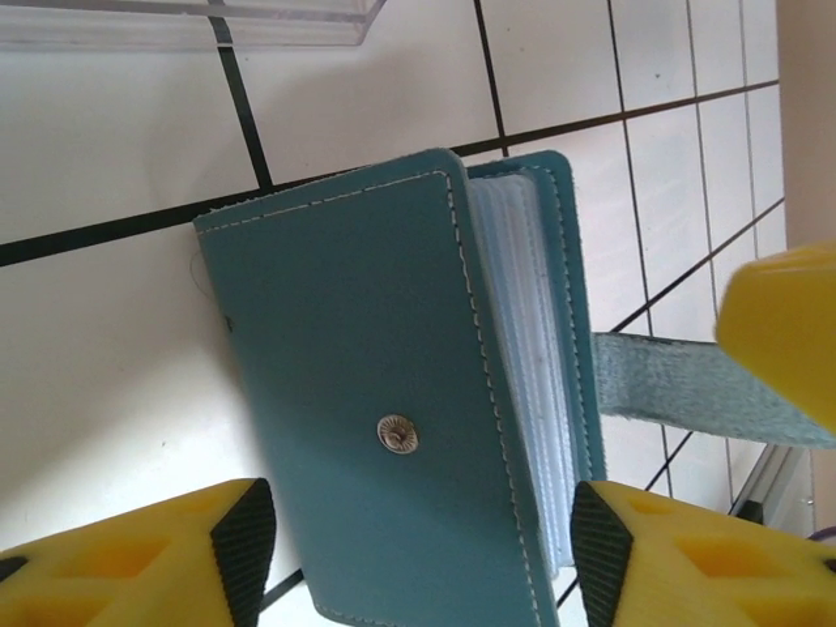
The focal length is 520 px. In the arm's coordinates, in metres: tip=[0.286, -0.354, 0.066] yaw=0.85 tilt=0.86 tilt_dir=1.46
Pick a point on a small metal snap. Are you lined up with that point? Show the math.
Small metal snap: pixel (396, 430)
Where the gripper would land, going straight down: (354, 477)
Error right in the picture ≈ 0.001 m
Error up in the picture ≈ 0.012 m
Picture right, in the arm's axes = (cos(yaw), sin(yaw)) = (cos(0.85), sin(0.85)) = (0.660, 0.751)
Picture up, in the arm's axes = (-sin(yaw), cos(yaw)) = (-0.751, 0.660)
Move = error right × picture right + error up × picture up = 0.001 × (0.660, 0.751) + 0.012 × (-0.751, 0.660) = (-0.008, 0.009) m
Target = tip + move = (0.286, -0.354) + (-0.008, 0.009) = (0.278, -0.345) m
Length of the move = √((-0.008)² + 0.009²) = 0.012 m
Lined up (within 0.02 m)? 0.012 < 0.02, so yes
